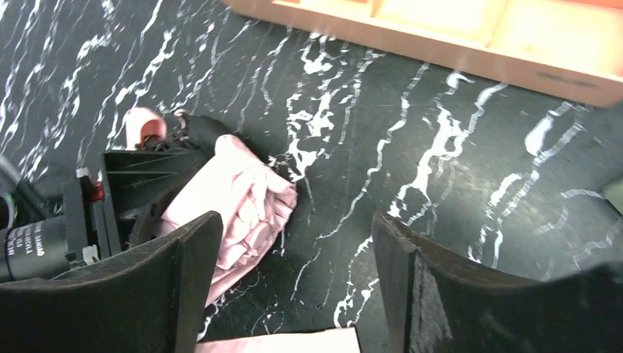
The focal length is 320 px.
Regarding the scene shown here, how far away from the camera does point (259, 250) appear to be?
24.8 cm

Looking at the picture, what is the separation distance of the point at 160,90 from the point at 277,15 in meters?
0.166

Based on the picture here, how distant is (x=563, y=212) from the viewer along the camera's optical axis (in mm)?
205

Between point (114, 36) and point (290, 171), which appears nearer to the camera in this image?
point (290, 171)

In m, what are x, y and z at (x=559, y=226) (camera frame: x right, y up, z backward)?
(0.161, -0.031, -0.206)

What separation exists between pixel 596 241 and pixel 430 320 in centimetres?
19.0

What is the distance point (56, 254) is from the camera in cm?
19.0

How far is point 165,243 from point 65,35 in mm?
505

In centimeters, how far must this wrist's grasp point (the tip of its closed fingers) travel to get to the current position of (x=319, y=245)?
12.8

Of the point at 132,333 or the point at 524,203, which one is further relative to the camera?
the point at 524,203

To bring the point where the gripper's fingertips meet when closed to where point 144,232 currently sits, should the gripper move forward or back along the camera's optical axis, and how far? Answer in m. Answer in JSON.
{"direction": "forward", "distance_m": 0.050}

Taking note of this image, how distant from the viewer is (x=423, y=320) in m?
0.085

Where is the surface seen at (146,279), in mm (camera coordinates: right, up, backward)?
(-42, -25, -80)

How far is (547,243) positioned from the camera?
0.681 ft

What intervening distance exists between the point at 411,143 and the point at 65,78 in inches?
18.58

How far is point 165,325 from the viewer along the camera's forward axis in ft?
0.299

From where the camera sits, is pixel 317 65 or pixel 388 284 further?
pixel 317 65

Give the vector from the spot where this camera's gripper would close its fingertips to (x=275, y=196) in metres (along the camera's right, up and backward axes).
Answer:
(-0.020, 0.004, -0.099)

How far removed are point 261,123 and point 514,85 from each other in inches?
8.16

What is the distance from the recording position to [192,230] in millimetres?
114

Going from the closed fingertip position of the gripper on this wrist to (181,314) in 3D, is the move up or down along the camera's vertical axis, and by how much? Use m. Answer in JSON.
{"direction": "down", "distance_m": 0.026}

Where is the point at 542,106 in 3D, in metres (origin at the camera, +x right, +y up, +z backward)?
(0.156, 0.050, -0.214)

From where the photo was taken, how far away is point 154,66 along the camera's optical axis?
14.39 inches

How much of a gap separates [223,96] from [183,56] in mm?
78

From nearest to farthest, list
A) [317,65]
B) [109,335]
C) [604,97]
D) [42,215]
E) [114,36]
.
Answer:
[109,335] → [604,97] → [317,65] → [114,36] → [42,215]

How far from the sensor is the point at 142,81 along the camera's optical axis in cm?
37.2

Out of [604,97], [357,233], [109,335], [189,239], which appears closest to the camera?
[109,335]
